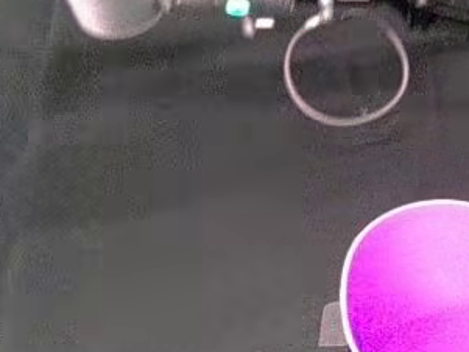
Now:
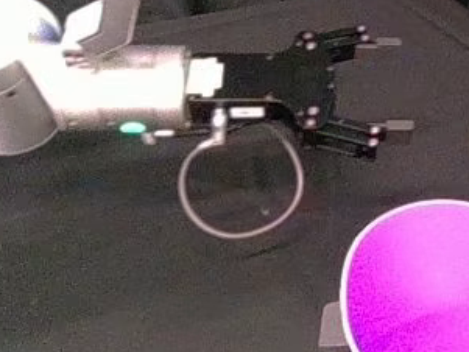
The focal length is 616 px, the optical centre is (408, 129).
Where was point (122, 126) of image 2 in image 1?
[228, 4]
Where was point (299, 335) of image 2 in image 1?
hidden
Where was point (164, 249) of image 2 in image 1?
[264, 143]
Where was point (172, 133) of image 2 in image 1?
[273, 23]
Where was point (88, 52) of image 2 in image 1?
out of view
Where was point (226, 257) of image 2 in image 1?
[328, 151]
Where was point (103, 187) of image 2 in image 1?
[200, 89]
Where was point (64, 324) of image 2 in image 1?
[172, 206]
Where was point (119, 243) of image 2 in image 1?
[219, 137]
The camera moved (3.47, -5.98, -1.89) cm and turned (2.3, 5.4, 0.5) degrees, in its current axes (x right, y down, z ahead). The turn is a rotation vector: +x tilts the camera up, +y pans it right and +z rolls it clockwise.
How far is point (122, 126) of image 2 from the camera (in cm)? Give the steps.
Match in image 1: (228, 4)
Lens distortion: small
With the camera's turn undone = (228, 4) rotated by (-2.3, -5.4, -0.5) degrees = (164, 28)
Shift in y = 28 − 126 = -98 px
Pixels from centre = 28 − 129 = -101 px
Depth = (focal length × move down − pixels from centre × move ahead) ÷ shift = (616 × (-5.98) − (-101) × (-1.89)) ÷ (-98) = (-3683.68 − 190.89) ÷ (-98) = -3874.57 ÷ (-98) = 39.5 cm
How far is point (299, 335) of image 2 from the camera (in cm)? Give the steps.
Match in image 1: hidden, so can't triangulate
Depth by eye ≈ 39.2 cm
